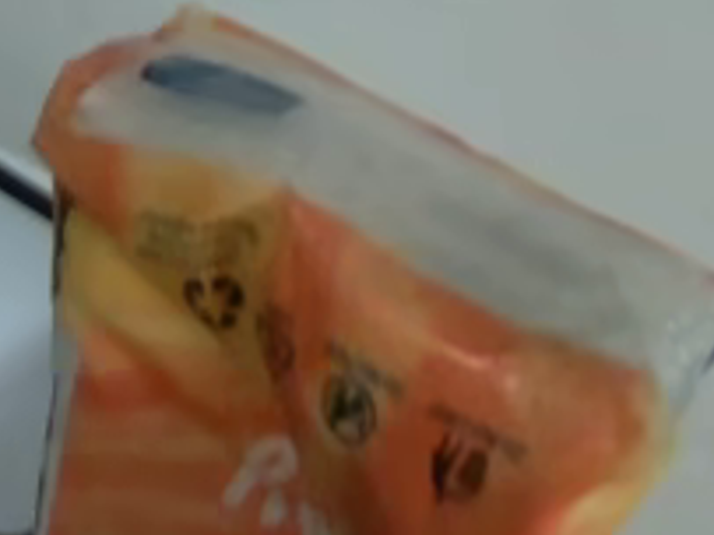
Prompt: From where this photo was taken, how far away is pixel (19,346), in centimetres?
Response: 28.3 cm.

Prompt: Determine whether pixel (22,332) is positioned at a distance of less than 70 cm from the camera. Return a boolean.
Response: True

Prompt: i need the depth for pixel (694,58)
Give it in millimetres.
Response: 299 mm.

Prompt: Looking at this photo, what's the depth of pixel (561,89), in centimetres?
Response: 31.2 cm.

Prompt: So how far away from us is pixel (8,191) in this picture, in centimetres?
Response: 29.5 cm.

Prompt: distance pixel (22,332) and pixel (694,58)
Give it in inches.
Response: 7.4 in.

